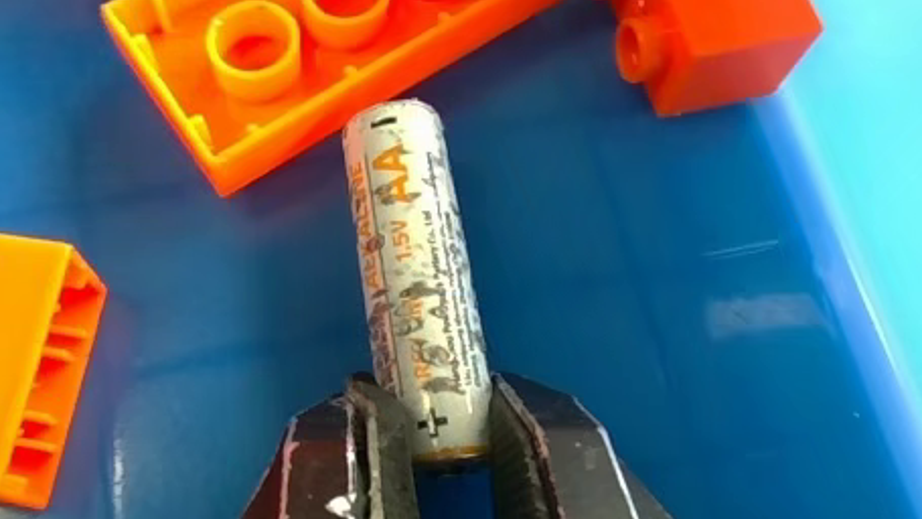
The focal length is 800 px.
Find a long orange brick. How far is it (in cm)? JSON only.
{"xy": [353, 3], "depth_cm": 11.7}
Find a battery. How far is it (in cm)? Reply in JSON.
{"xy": [416, 286], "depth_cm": 9.5}
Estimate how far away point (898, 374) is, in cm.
10.7
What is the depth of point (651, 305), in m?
0.111
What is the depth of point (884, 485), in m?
0.103
